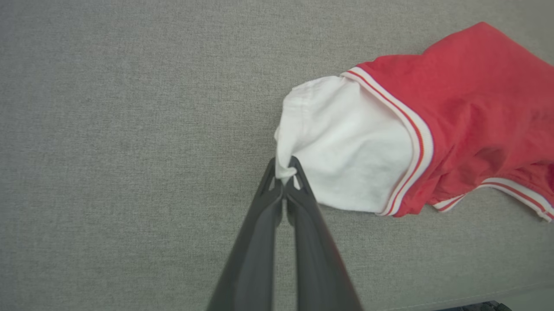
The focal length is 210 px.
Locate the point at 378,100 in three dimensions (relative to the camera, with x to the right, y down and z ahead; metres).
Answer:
(0.079, -0.038, 0.163)

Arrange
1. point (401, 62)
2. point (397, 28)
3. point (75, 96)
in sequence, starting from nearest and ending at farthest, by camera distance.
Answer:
1. point (75, 96)
2. point (401, 62)
3. point (397, 28)

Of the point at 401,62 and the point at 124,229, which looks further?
the point at 401,62

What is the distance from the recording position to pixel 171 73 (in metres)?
0.18

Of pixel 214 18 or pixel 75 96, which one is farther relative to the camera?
pixel 214 18

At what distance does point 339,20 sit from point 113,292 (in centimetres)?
30.3

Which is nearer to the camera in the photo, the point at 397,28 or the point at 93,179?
the point at 93,179

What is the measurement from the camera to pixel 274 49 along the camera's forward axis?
0.19m

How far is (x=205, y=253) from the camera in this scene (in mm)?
155

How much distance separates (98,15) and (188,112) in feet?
0.43

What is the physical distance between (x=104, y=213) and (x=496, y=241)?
0.34 meters

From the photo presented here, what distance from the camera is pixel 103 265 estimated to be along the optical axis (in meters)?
0.15

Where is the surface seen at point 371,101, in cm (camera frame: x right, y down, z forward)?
(7.5, -3.7, 16.3)

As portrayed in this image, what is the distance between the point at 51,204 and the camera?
0.15 m

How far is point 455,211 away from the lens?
18.3cm

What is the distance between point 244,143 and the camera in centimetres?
17.1

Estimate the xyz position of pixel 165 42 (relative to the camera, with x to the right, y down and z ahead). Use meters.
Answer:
(-0.097, -0.093, 0.182)

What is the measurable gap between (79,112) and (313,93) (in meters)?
0.19

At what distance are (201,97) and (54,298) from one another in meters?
0.18

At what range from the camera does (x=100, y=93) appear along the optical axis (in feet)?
0.55

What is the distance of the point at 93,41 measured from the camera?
0.580ft

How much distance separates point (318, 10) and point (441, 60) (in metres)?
0.13

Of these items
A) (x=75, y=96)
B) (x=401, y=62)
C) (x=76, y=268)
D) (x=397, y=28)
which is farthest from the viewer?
(x=397, y=28)
